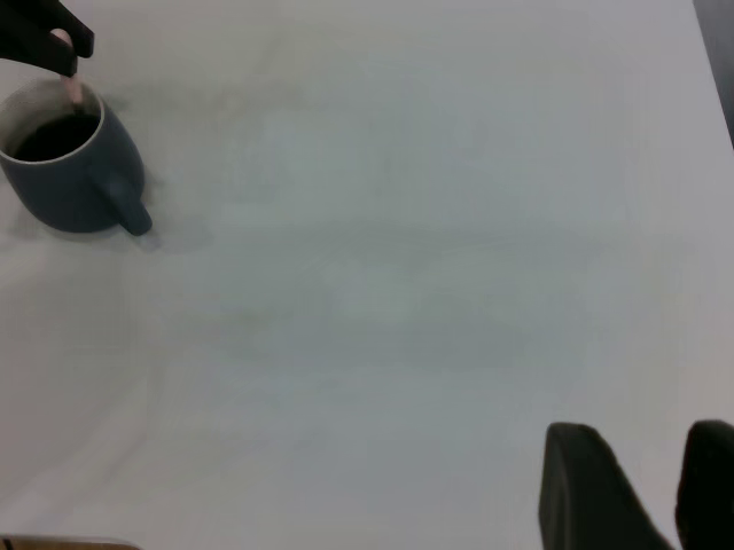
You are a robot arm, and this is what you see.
**Question:** what is distance of the point at column 727, row 274 to the camera
**Answer:** The point at column 727, row 274 sits about 54.1cm away.

**Question:** Range to the cup @ column 69, row 171?
**Answer:** Approximately 49.2cm.

**Question:** Looking at this photo, is the point at column 318, row 179 farther from the camera than the point at column 342, row 454?
**Answer:** yes

**Question:** What distance is the point at column 532, row 108 from the camera at?
**Answer:** The depth is 62.5cm.

**Question:** From the camera's point of view, is the point at column 567, row 123 or the point at column 663, row 425 farther away?
**Answer:** The more distant is the point at column 567, row 123.

**Question:** Need depth of the point at column 598, row 356 from the camera.
**Answer:** 50.7cm or so.

